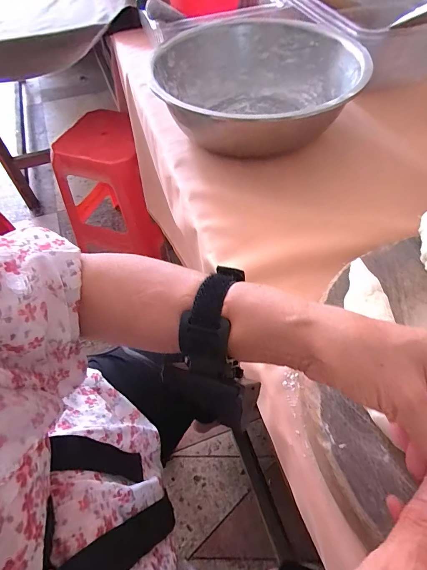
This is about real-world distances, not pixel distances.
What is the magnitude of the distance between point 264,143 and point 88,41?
692 mm

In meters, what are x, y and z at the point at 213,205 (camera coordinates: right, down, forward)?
(0.000, -0.116, 0.479)

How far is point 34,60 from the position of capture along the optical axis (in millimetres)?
862

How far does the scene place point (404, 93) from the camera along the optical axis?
2.046 ft

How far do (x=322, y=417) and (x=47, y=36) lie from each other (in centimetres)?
114.6

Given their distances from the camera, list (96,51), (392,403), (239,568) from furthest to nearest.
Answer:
(96,51) > (239,568) > (392,403)

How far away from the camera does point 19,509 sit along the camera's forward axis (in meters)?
0.192

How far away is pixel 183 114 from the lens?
18.61 inches

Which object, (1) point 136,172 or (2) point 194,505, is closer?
(2) point 194,505

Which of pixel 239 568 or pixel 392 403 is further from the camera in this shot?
pixel 239 568

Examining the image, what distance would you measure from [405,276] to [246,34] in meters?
0.551

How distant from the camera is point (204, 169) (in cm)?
51.9

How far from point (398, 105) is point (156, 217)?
1.965 feet

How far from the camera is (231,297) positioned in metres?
0.223

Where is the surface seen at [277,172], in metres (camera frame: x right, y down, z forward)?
(0.099, -0.174, 0.515)

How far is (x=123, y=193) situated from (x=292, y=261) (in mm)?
789

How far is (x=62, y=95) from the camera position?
2.130 metres

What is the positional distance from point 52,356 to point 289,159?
45.3 centimetres

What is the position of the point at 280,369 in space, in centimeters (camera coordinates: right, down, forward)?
(6.8, 8.6, 33.4)

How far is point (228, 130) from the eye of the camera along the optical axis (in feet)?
1.656

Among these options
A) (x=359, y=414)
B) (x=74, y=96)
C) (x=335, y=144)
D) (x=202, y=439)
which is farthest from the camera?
(x=74, y=96)

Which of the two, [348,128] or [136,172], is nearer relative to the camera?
[348,128]

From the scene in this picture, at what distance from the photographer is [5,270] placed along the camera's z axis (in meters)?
0.210
